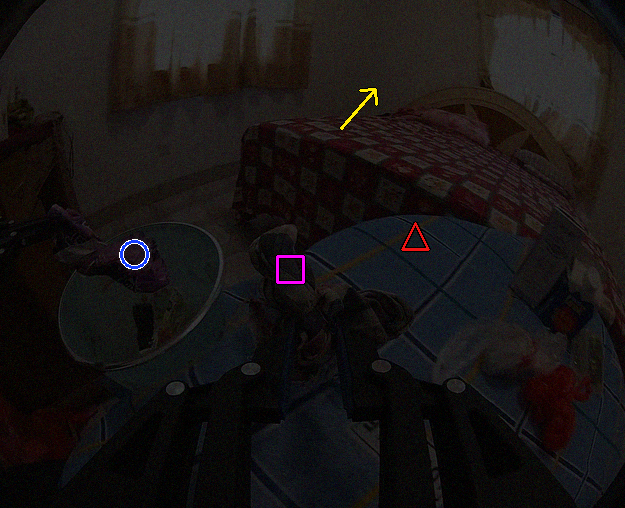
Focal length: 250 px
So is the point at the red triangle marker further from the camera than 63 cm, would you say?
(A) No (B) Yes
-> A
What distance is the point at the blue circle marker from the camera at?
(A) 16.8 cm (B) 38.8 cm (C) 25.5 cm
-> A
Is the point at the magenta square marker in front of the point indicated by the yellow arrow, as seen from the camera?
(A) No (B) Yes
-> B
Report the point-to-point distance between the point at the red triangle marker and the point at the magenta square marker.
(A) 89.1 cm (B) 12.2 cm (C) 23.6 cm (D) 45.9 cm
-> C
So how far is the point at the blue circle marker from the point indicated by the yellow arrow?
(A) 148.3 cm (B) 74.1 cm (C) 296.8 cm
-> C
